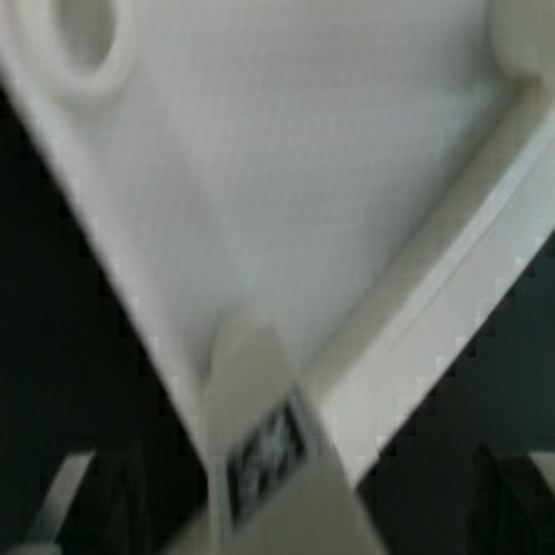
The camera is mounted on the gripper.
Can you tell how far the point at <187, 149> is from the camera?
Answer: 0.161m
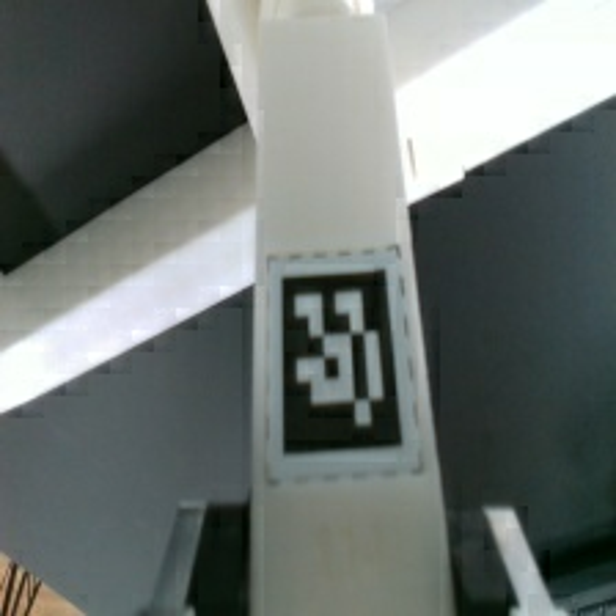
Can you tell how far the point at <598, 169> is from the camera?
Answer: 0.187m
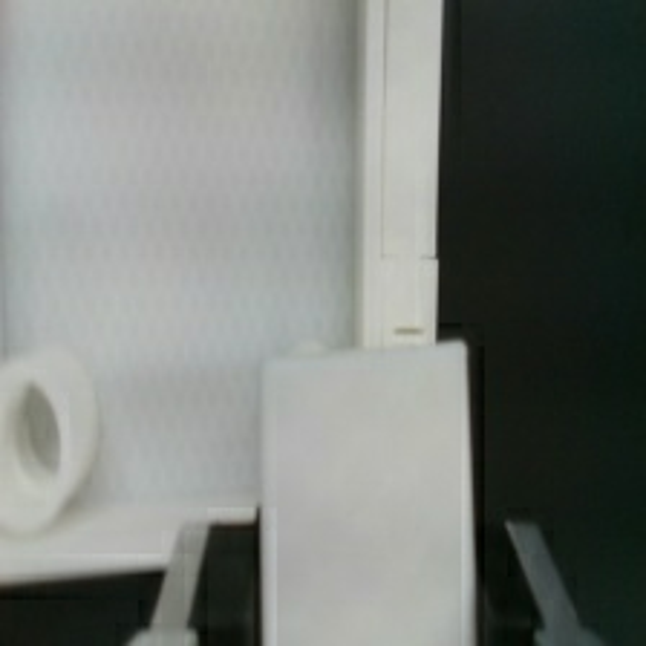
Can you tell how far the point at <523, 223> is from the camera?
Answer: 0.204m
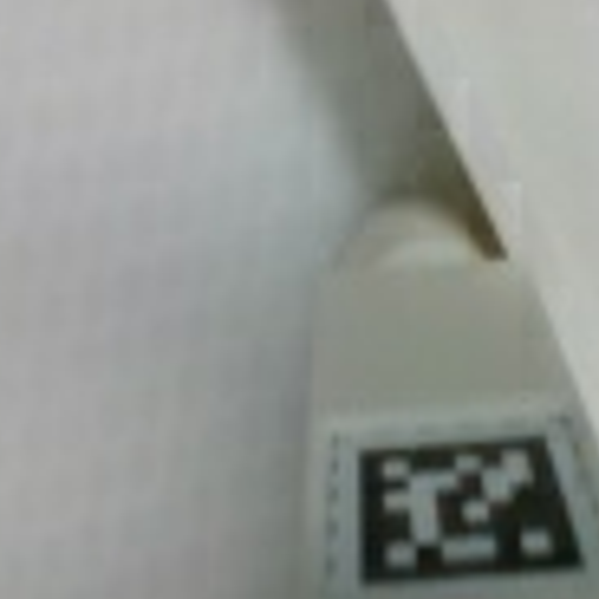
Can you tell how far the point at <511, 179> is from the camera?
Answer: 0.150m
